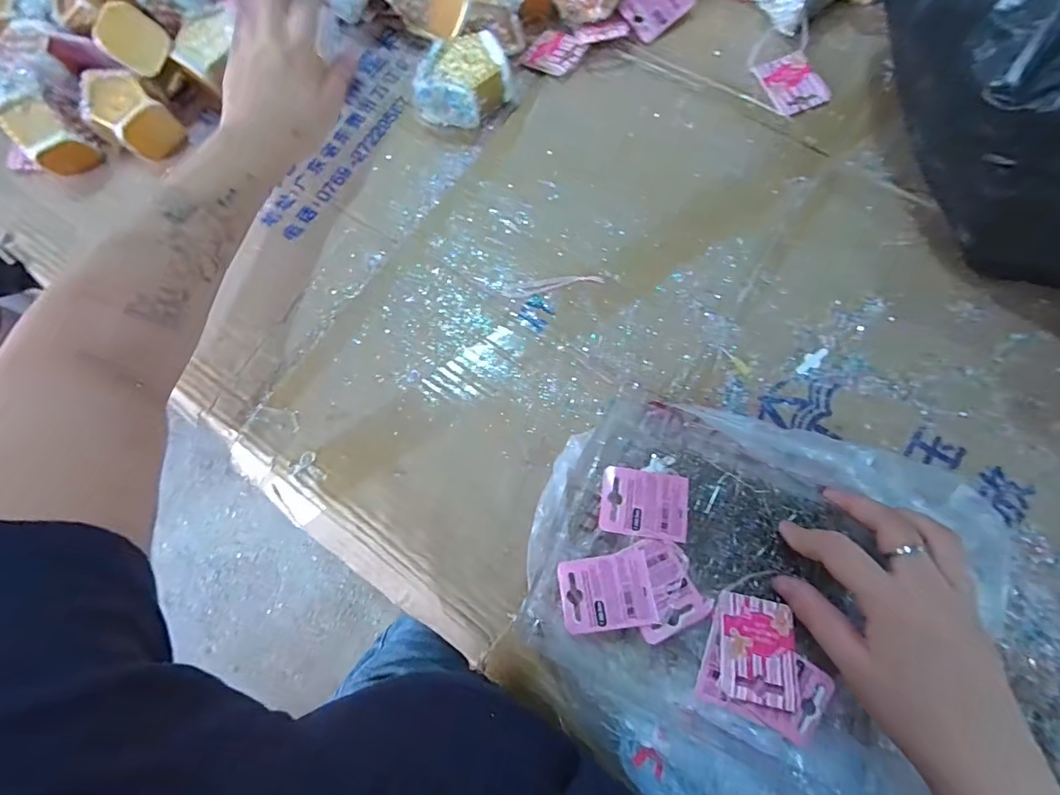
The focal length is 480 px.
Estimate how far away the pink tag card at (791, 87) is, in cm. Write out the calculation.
Edge pixels: (776, 58), (809, 110)
Actual size: about 5.6 cm
Size in the image = sqrt((809 - 776)^2 + (110 - 58)^2) = 62 px
Depth = focal length * actual size / size in the image = 480 * 5.6 / 62 = 43.4 cm
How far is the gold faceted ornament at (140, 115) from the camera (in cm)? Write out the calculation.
Edge pixels: (82, 73), (170, 156)
Actual size: about 11.8 cm
Size in the image = sqrt((170 - 82)^2 + (156 - 73)^2) = 121 px
Depth = focal length * actual size / size in the image = 480 * 11.8 / 121 = 46.8 cm
